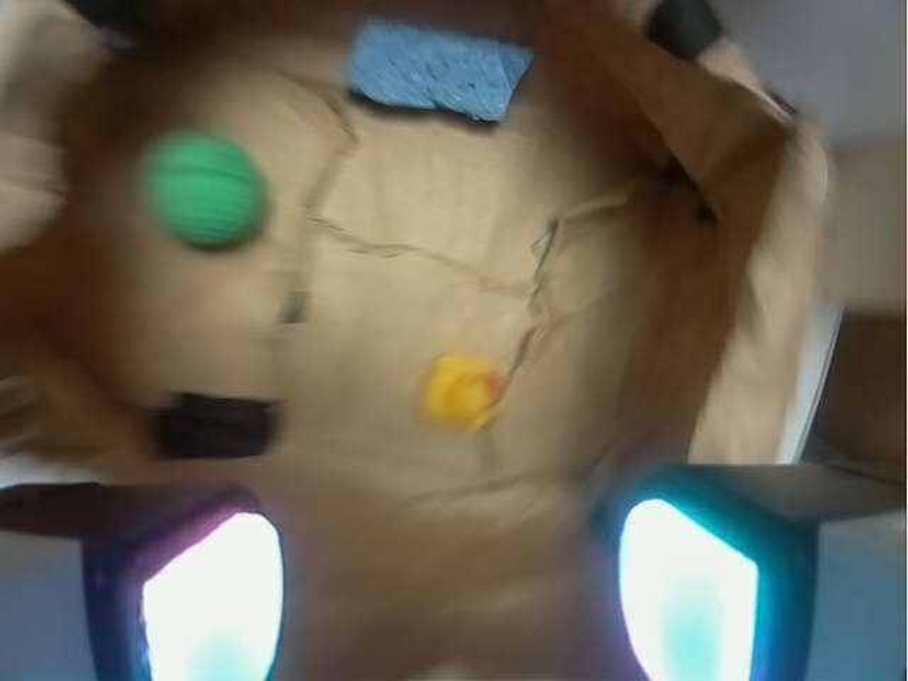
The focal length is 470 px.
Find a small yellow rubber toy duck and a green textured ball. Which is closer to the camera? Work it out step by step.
Small yellow rubber toy duck: pixel (460, 390), depth ~ 21.9 cm
Green textured ball: pixel (206, 189), depth ~ 15.8 cm
Compare the depths: 15.8 < 21.9
Closer to the camera: green textured ball
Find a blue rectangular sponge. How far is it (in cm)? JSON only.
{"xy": [441, 68], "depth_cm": 18.2}
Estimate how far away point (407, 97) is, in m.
0.186
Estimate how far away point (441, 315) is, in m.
0.216
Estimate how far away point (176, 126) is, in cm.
19.0
